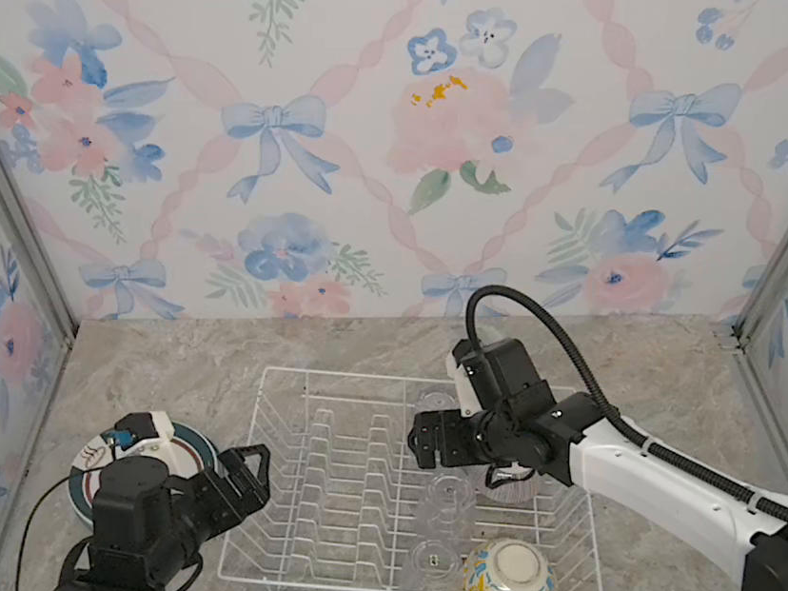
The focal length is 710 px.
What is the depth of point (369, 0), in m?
0.86
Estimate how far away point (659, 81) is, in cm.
93.0
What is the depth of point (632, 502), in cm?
59.9
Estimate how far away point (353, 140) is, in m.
1.00
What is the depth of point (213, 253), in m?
1.15
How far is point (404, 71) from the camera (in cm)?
92.6
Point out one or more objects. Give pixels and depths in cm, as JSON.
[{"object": "clear faceted glass front", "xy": [434, 562], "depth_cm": 83.7}, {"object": "blue yellow patterned bowl", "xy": [512, 583], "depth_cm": 85.9}]
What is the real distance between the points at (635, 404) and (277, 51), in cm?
73.5
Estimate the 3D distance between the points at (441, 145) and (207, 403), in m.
0.53
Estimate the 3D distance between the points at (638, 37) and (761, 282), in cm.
49.6
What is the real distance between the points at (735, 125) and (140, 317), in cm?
97.0
